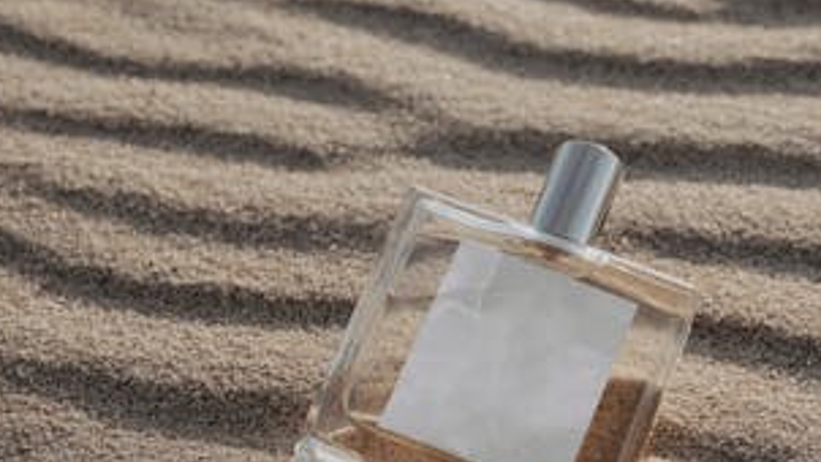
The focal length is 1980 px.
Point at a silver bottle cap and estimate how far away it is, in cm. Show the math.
Location: (577, 191)
Endpoints: (555, 235), (599, 145)
Size in pixels = sqrt((599 - 555)**2 + (235 - 145)**2) = 100 px
True size ~ 2.6 cm
Distance from the camera = focal length * true size / size in pixels = 1980 * 2.6 / 100 = 51.5 cm
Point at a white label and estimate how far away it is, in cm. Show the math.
Location: (509, 365)
Endpoints: (447, 449), (574, 281)
Size in pixels = sqrt((574 - 447)**2 + (449 - 281)**2) = 211 px
True size ~ 5.4 cm
Distance from the camera = focal length * true size / size in pixels = 1980 * 5.4 / 211 = 50.7 cm
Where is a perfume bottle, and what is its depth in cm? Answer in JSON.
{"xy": [501, 365], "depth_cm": 50.1}
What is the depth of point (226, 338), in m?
0.554
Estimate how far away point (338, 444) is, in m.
0.506
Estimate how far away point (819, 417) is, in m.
0.538
